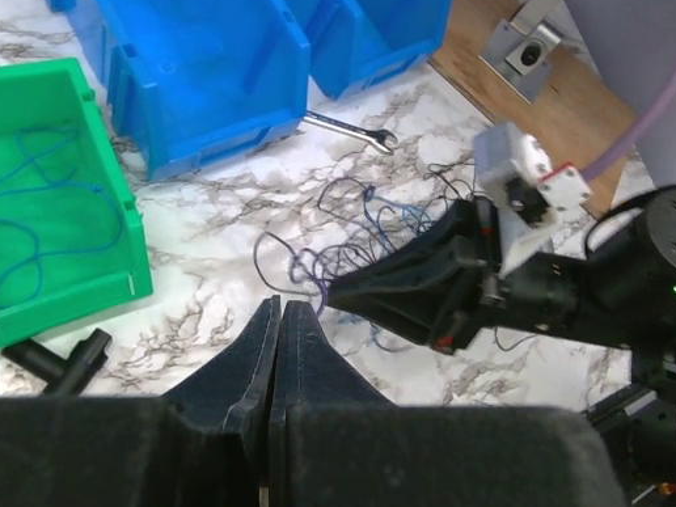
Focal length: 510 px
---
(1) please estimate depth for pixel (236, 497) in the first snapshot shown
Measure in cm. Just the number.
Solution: 5.5
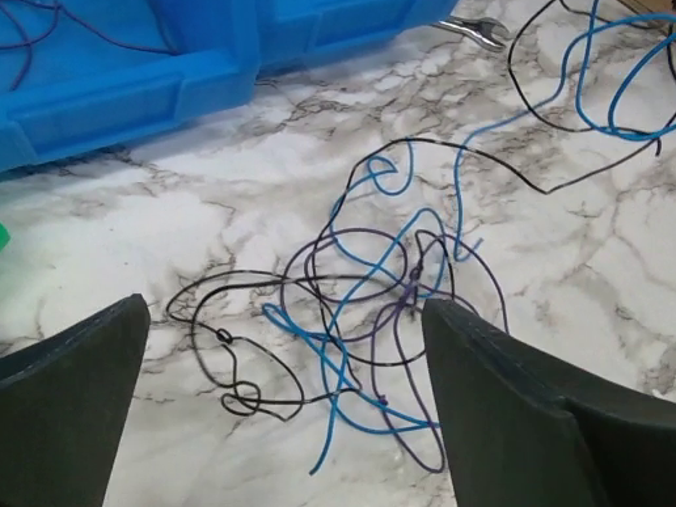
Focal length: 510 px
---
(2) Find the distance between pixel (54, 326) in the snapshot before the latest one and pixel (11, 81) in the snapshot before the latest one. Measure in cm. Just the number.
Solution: 17.5
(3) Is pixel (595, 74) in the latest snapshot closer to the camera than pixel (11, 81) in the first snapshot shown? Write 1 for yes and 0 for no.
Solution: 0
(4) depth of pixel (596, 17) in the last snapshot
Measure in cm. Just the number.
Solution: 45.7
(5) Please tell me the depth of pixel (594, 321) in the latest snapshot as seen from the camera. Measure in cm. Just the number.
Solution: 32.3
